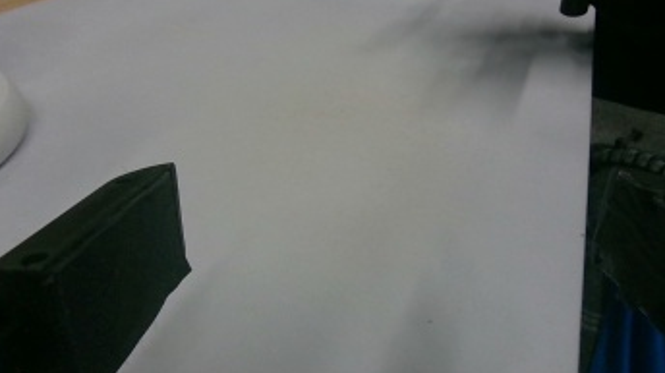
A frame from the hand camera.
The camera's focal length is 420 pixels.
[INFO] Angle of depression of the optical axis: 45°
